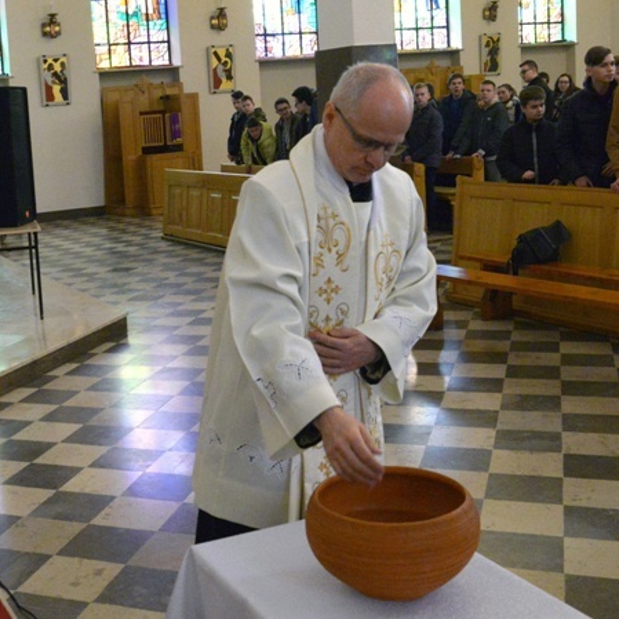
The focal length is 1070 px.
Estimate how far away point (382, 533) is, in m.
1.72
